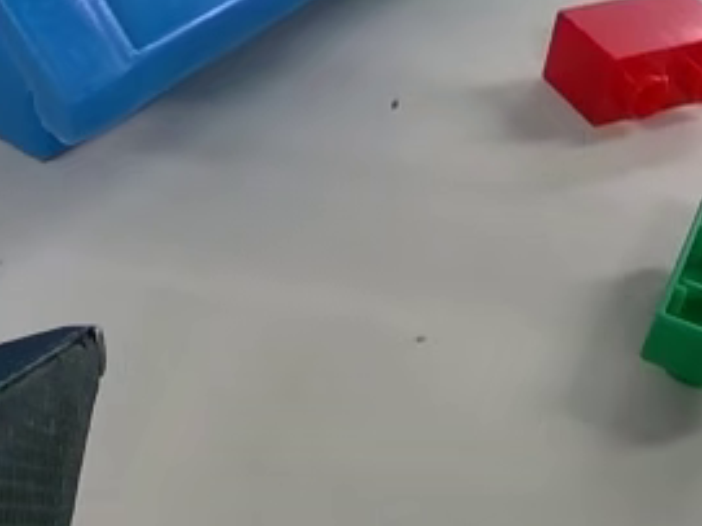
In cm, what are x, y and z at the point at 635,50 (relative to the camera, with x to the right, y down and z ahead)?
(5.6, -4.2, 20.0)

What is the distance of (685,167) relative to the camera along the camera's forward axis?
199mm

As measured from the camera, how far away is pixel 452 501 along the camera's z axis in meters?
0.14

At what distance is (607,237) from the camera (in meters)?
0.18

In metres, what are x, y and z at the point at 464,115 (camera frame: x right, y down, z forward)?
(0.023, -0.030, 0.209)

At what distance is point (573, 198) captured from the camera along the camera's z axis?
19.0 cm

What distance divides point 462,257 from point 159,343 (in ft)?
0.18

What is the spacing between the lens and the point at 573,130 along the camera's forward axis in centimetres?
20.6

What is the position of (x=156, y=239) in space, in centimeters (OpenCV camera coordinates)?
(-3.3, -0.4, 17.6)

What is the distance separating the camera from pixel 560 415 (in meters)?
0.15

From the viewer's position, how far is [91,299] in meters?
0.17

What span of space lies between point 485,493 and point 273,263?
55 mm

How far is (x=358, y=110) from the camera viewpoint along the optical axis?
0.683 ft

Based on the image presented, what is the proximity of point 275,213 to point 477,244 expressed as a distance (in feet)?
0.12

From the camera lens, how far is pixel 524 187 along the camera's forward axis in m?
0.19

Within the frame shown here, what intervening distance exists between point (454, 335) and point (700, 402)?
0.04m

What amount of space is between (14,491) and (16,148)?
0.13 metres
